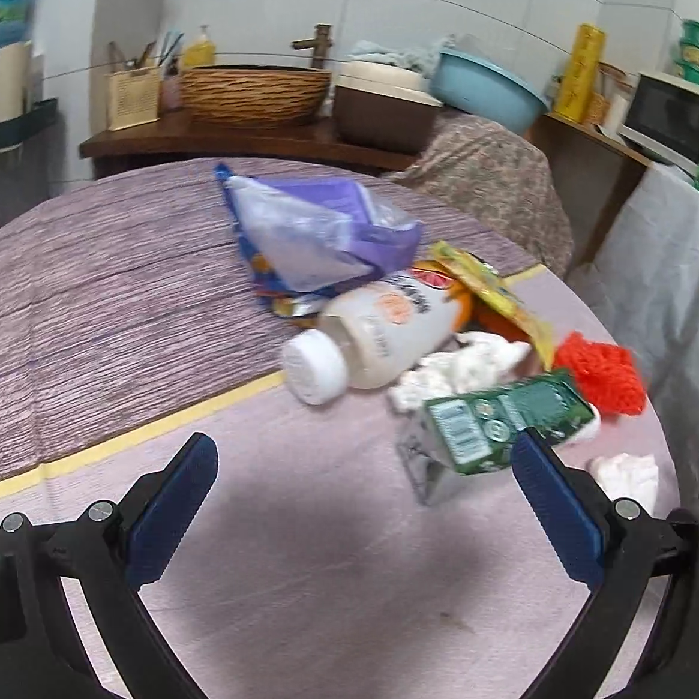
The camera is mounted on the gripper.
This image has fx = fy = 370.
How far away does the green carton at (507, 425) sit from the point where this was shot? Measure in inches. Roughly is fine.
7
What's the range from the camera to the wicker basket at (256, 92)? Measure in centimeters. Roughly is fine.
62
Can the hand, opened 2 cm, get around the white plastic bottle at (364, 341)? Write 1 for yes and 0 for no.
0
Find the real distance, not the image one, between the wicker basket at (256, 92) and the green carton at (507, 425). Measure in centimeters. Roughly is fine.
76
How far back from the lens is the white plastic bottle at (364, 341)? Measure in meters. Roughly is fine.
0.20
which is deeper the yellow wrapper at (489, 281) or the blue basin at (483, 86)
blue basin
